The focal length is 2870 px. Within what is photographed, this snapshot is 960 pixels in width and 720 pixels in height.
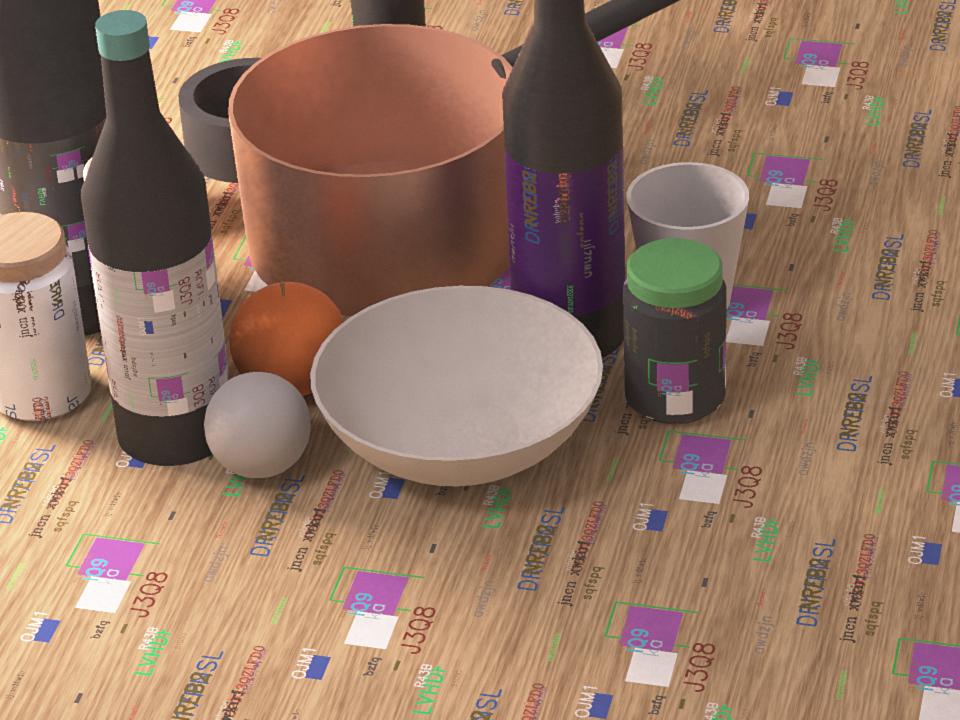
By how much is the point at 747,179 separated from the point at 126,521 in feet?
1.803

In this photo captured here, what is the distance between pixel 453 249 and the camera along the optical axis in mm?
1928

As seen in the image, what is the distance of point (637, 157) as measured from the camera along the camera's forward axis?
209.3 cm

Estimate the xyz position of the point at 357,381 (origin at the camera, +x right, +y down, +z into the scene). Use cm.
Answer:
(-7.9, 1.4, 184.5)

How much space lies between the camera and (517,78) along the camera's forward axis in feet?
5.882

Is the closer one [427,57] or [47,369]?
[47,369]

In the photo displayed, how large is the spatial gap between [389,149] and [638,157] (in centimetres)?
18.2

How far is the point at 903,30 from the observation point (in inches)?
87.54

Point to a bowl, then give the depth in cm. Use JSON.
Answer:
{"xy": [457, 383], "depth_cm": 187.0}

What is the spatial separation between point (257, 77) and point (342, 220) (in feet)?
0.524

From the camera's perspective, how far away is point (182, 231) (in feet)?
5.673

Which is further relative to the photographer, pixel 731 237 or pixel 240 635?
pixel 731 237

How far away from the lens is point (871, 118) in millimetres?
2122

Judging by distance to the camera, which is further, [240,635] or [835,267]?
[835,267]

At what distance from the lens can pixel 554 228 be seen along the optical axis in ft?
6.000

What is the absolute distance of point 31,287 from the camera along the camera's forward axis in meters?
1.802

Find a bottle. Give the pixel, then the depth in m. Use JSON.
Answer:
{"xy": [151, 261], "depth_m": 1.731}

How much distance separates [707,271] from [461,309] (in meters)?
0.179

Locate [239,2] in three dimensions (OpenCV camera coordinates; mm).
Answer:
(-193, -287, 2305)
